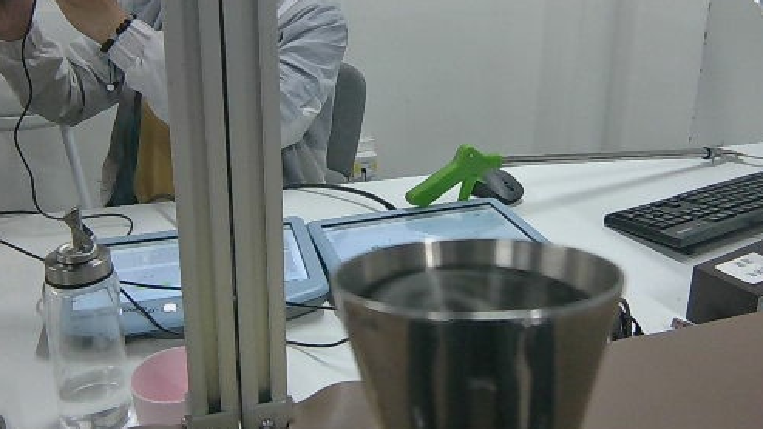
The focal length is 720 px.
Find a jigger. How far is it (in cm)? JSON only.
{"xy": [479, 337], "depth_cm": 9.6}
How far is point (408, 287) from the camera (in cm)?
13.4
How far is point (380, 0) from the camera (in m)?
2.474
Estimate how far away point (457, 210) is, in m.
1.064
